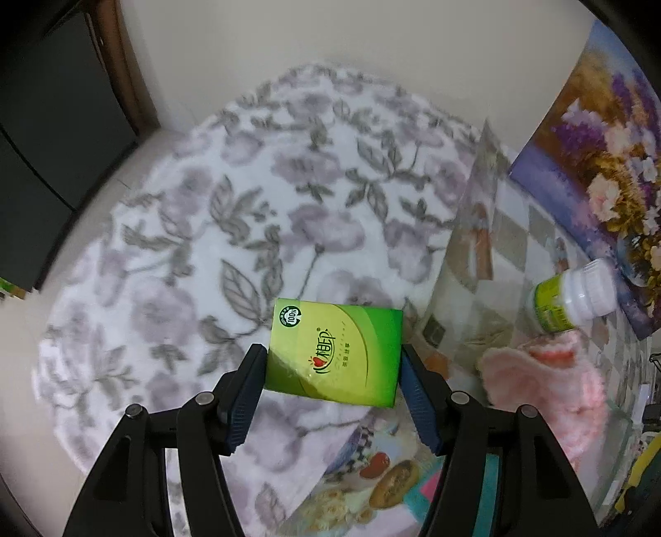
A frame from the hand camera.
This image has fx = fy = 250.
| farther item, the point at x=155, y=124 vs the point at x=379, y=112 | the point at x=155, y=124 |
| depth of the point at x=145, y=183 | 216 mm |
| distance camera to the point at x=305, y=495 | 146 mm |
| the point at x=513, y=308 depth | 211 mm |
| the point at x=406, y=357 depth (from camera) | 98 mm |
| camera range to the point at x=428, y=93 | 309 mm |
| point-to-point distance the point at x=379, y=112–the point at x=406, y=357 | 321 mm |
